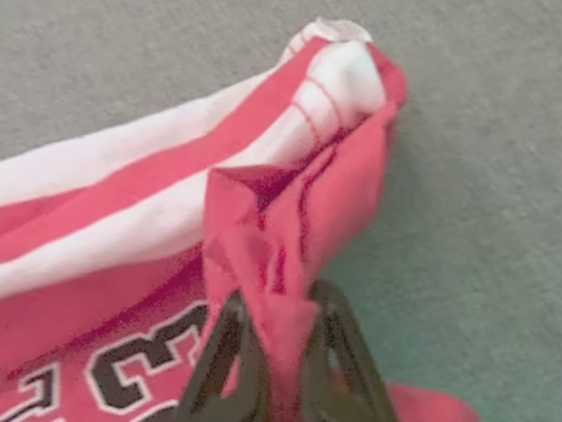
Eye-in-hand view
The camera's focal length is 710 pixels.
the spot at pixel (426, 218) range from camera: 18.2 cm
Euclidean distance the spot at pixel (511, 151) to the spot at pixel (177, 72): 10.4 cm
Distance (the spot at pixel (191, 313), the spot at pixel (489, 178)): 8.7 cm
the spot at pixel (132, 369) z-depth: 15.0 cm
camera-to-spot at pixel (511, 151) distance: 19.3 cm
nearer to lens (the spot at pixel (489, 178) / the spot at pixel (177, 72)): The spot at pixel (489, 178)
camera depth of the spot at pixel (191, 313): 15.6 cm
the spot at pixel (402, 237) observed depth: 17.9 cm
